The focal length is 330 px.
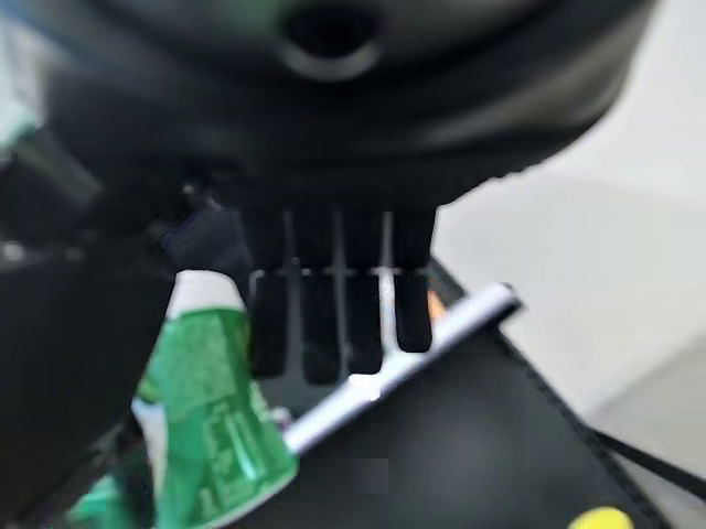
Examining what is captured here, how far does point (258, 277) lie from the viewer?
0.11 m

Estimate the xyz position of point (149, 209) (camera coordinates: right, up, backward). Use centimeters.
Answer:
(-3.8, 1.3, -6.3)

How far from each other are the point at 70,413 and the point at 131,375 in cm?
1.1

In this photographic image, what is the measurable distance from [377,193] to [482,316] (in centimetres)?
30.0

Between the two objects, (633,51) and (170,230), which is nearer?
(633,51)

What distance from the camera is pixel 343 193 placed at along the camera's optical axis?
70mm

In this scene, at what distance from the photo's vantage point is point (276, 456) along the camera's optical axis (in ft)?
0.31

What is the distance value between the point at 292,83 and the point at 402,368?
320 mm

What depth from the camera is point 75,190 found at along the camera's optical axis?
0.06 meters

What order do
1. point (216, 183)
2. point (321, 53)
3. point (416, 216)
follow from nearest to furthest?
point (321, 53), point (216, 183), point (416, 216)

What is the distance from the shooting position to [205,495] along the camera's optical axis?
0.09 m

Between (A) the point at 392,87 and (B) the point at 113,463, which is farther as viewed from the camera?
(B) the point at 113,463

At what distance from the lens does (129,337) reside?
64 mm

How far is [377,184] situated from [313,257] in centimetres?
4.3

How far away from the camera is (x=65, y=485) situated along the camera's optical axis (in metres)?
0.06

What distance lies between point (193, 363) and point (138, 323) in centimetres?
3.8

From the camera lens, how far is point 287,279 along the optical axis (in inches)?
4.38

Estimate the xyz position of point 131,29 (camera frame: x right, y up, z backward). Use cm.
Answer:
(-2.7, 3.0, -4.1)

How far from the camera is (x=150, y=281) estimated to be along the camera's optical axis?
6.4cm

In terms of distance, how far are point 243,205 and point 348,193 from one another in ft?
0.08

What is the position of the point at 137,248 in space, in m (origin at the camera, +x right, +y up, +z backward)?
(-0.040, 0.005, -0.062)

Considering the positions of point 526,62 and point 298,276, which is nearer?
point 526,62

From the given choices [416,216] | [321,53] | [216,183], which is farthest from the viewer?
[416,216]
